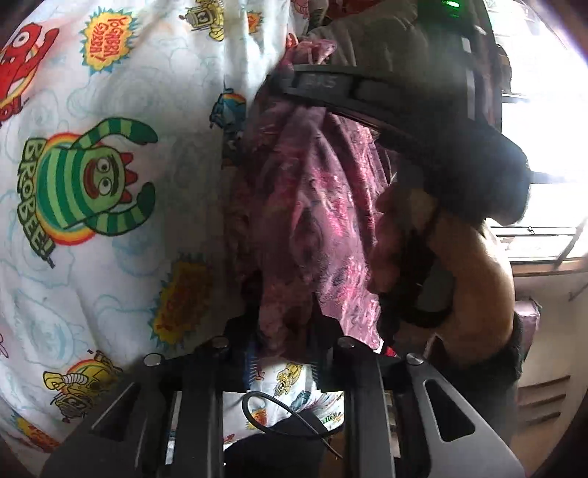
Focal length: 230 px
> Which has the lower depth value, the surface at 348,152 or the surface at 147,165?
The surface at 147,165.
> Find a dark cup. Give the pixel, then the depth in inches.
I can't tell, because I don't see any dark cup.
> Find the soft white sheet. Give the pixel, then the depth in inches.
110,228, 3.0 in
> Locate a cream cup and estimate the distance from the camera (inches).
This image doesn't seem to have a cream cup in it.
